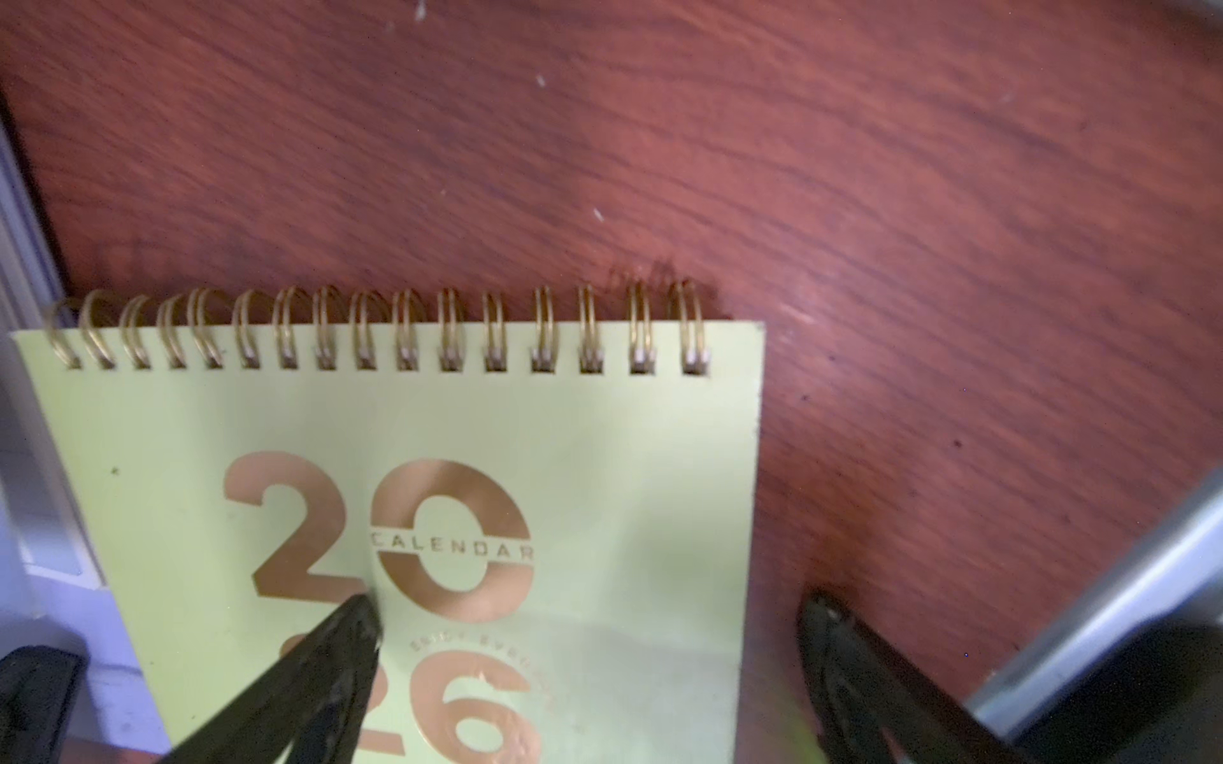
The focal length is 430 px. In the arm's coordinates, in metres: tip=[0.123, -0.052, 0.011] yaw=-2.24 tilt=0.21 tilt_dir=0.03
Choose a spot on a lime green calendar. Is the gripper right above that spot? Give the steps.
Lime green calendar: at (307, 449)
Where the gripper would land: (595, 620)
Offset right in the picture ~ -0.058 m
Offset up in the picture ~ 0.037 m
Picture right, in the arm's axes = (cos(yaw), sin(yaw)) = (cos(-2.24), sin(-2.24)) = (-0.620, -0.784)
Picture up, in the arm's axes = (-sin(yaw), cos(yaw)) = (0.784, -0.620)
Move = offset right * picture right + offset up * picture up = -0.058 * (-0.620, -0.784) + 0.037 * (0.784, -0.620) = (0.065, 0.023) m
Goal = tip + move = (0.123, -0.052) + (0.065, 0.023) = (0.188, -0.029) m
Distance to move = sqrt(0.065**2 + 0.023**2) = 0.069 m
Lined up (within 0.02 m)? 0.069 >= 0.02, so no
